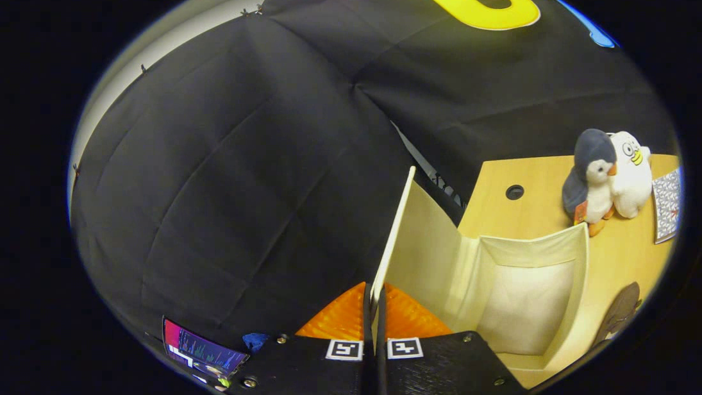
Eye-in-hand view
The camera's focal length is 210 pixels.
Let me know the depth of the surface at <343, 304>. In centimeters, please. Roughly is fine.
11 cm.

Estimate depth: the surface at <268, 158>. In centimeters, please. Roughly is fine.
64 cm.

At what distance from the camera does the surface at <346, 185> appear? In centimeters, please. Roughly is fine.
76 cm.

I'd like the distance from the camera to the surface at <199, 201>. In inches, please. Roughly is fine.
21 in.

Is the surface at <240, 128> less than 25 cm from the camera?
No.

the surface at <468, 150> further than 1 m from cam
No.

